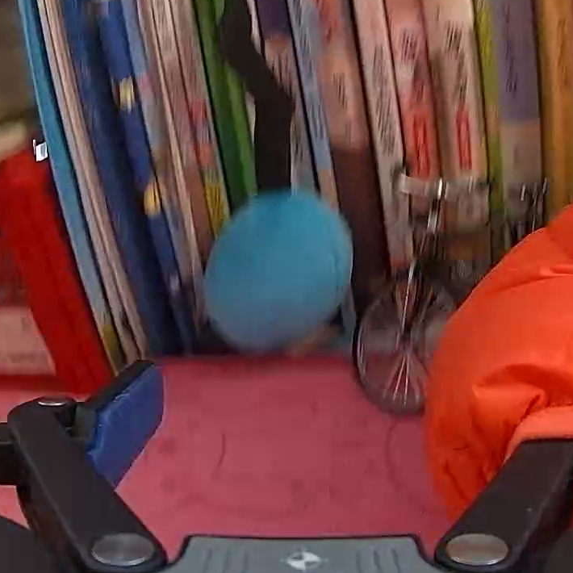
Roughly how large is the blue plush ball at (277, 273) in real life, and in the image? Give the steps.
True size ≈ 6.3 cm
Edge pixels: (227, 223), (325, 321)
Size in the image = sqrt((325 - 227)^2 + (321 - 223)^2) = 139 px
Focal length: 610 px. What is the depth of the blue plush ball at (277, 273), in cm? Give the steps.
Depth = focal length * true size / size in the image = 610 * 6.3 / 139 = 27.6 cm
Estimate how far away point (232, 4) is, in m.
0.257
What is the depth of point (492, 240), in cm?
30.3
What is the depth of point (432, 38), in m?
0.276
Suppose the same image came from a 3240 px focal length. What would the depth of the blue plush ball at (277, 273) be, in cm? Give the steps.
Depth = focal length * true size / size in the image = 3240 * 6.3 / 139 = 146.8 cm
